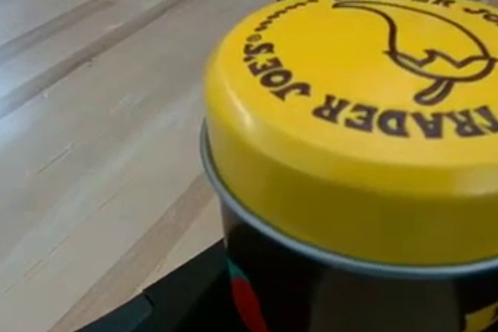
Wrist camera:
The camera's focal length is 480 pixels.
- the yellow-lidded jar near 405,126 target offset from the jaw tips: right: 0.3 cm, up: 4.2 cm, back: 4.5 cm
